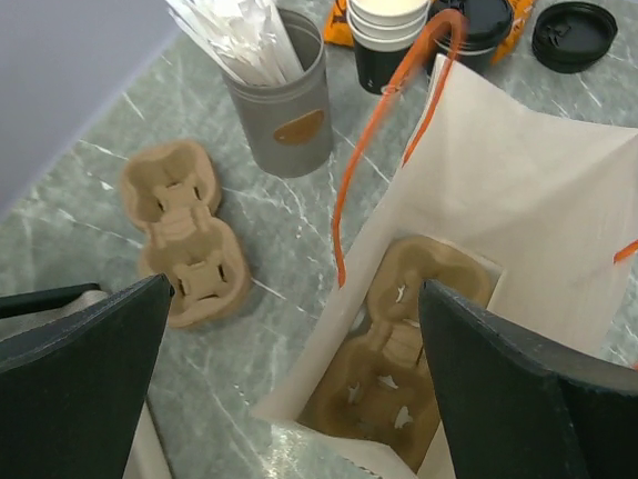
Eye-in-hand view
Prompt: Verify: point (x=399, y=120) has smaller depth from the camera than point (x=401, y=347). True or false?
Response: False

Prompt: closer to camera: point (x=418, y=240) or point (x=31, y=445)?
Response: Point (x=31, y=445)

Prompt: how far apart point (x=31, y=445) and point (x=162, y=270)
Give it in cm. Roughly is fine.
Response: 39 centimeters

